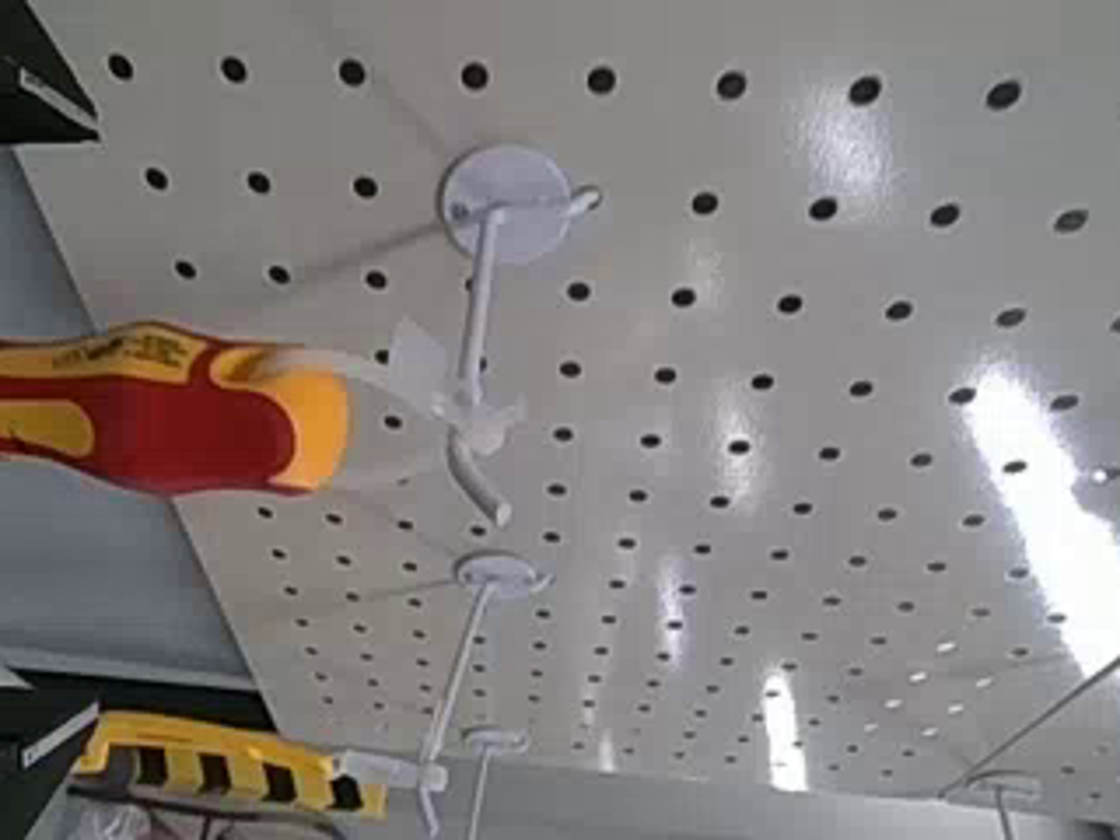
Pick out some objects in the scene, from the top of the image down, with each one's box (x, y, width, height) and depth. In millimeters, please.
1. white metal hook: [441, 144, 161, 381]; 194 mm
2. white metal hook: [466, 728, 62, 112]; 449 mm
3. white metal hook: [966, 770, 74, 70]; 412 mm

